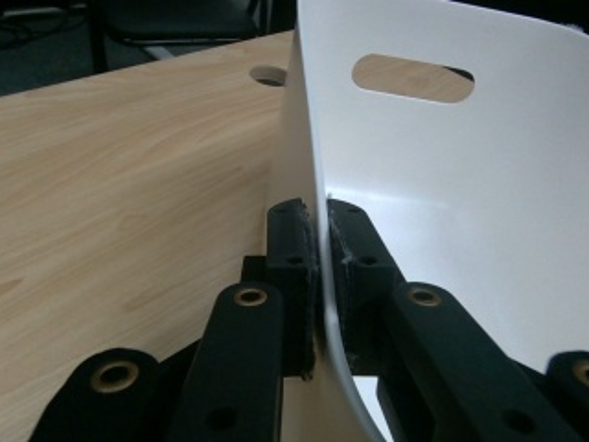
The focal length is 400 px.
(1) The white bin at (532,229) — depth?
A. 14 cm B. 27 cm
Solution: B. 27 cm
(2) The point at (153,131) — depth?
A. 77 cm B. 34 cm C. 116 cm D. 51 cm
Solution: B. 34 cm
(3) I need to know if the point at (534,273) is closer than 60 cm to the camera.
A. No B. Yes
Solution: B. Yes
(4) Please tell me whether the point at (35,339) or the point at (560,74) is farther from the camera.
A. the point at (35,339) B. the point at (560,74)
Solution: B. the point at (560,74)
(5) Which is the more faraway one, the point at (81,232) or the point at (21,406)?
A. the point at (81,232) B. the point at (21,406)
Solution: A. the point at (81,232)
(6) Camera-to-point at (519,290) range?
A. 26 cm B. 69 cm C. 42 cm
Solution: A. 26 cm
